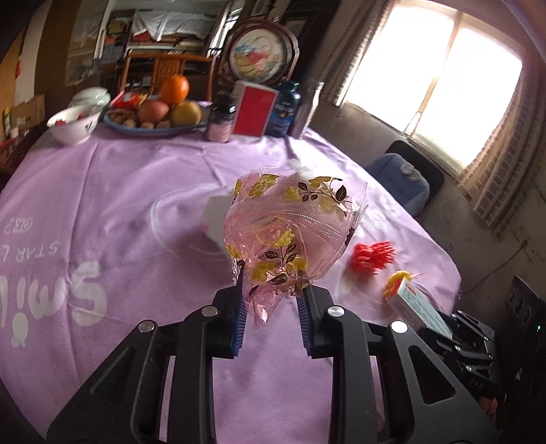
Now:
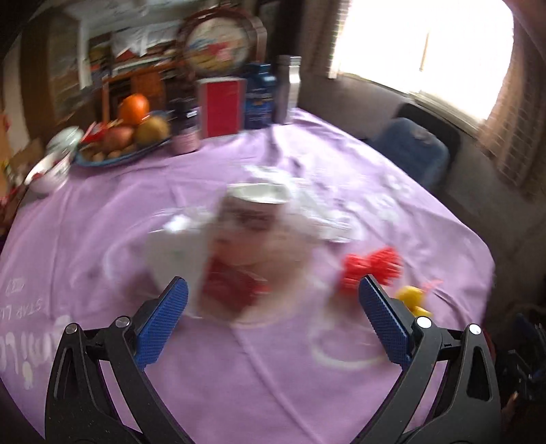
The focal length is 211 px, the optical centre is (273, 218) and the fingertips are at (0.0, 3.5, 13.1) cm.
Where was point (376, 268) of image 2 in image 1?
[378, 253]
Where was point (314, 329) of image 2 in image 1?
[337, 291]
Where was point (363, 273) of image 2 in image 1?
[370, 256]
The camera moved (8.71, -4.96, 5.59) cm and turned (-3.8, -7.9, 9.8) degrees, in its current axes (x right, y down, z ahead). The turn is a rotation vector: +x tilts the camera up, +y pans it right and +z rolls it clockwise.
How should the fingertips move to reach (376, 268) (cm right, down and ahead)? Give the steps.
Same point in image 1: (378, 253)
Lens distortion: too large to triangulate
Depth ≈ 20.0 cm
Right of the camera ≈ 10.9 cm
Down from the camera ≈ 5.3 cm
From the fingertips = (right, down, depth) - fingertips = (10.9, 5.3, 20.0) - (0.0, 3.5, 13.1) = (10.9, 1.8, 6.9) cm
If I closed now, would that point be between the fingertips? no
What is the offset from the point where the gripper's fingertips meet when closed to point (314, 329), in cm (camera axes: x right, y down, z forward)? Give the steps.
Same point in image 1: (337, 291)
Lens distortion: noticeable, but triangulation still works here
With the camera's turn undone = (337, 291) rotated by (3.8, 7.9, -9.8) degrees = (380, 265)
Disparity in x = 380 - 314 = 66 px
Pixels from centre = 380 - 273 = 107 px
Depth = (focal length · move right - pixels from centre · move ahead) / disparity = (211 · 8.71 - 107 · 5.59) / 66 = (1837.81 - 598.13) / 66 = 1239.68 / 66 = 18.8 cm
Right of the camera ≈ 4.1 cm
Down from the camera ≈ 11.1 cm
From the fingertips = (right, down, depth) - fingertips = (4.1, 11.1, 18.8) - (0.0, 3.5, 13.1) = (4.1, 7.6, 5.7) cm
If I closed now, would that point be between the fingertips? no
